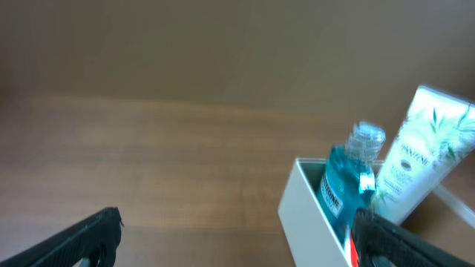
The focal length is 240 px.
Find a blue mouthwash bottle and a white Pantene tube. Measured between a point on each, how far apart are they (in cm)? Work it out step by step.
Blue mouthwash bottle: pixel (345, 190), depth ~ 25.7 cm
White Pantene tube: pixel (434, 141), depth ~ 26.2 cm
Offset across the image ~ 11.4 cm
Depth offset = 26.2 - 25.7 = 0.5 cm
Total distance = sqrt(offset across the image**2 + depth offset**2) = sqrt(11.4**2 + 0.5**2) = 11.4 cm
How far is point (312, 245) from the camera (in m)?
0.25
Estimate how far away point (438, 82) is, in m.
0.66
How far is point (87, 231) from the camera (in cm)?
7.5
